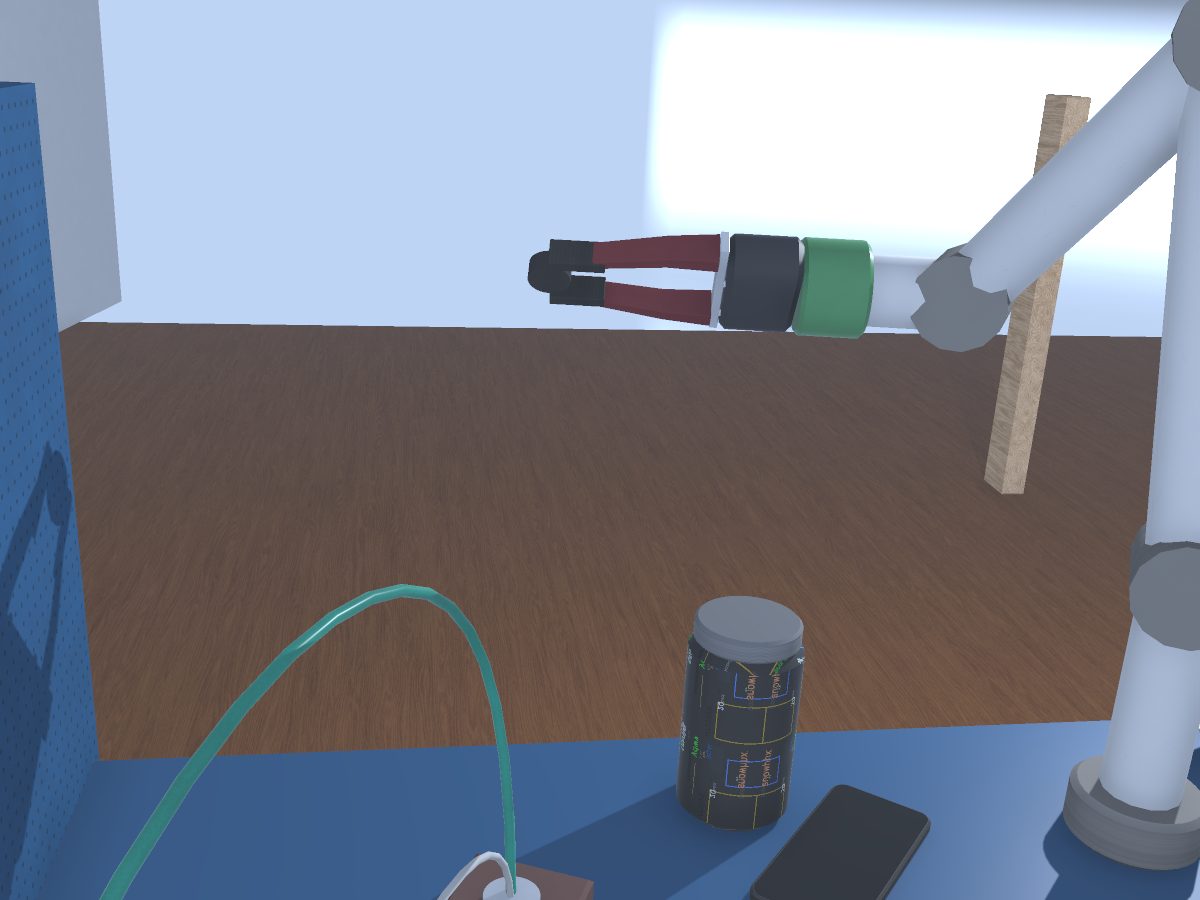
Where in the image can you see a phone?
[845, 850]

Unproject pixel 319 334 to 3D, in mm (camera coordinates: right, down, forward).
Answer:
(-1133, -467, 4929)

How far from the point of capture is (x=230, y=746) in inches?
83.49

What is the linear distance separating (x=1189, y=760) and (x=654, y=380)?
12.418ft

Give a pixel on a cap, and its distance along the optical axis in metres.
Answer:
(546, 276), 0.853 metres

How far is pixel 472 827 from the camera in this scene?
0.777 m

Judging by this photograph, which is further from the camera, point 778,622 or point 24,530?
point 778,622

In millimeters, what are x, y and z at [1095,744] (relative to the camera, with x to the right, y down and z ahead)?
(369, 219, 909)

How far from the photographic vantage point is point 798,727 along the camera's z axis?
2273 mm

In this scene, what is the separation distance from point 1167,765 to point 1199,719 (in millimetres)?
35

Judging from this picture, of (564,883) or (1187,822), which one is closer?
(564,883)

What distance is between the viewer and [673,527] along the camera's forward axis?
10.405 ft

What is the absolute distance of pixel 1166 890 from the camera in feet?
2.469

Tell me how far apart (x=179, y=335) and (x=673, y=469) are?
89.84 inches

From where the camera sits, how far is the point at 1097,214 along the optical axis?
745mm

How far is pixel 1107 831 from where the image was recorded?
771 millimetres

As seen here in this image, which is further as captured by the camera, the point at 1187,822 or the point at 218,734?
the point at 1187,822

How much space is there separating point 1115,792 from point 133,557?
249.1cm

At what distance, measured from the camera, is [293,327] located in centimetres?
501.9
